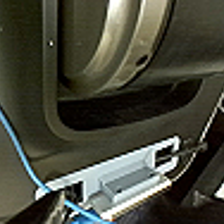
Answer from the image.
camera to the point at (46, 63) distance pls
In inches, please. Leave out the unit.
5.3
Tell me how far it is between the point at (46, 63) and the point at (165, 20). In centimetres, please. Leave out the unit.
7.4
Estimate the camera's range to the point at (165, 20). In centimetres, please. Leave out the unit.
11.0
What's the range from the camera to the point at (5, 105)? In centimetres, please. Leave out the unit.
15.0
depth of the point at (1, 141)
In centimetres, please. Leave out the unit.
15.6
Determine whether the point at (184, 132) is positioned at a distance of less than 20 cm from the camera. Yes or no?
No
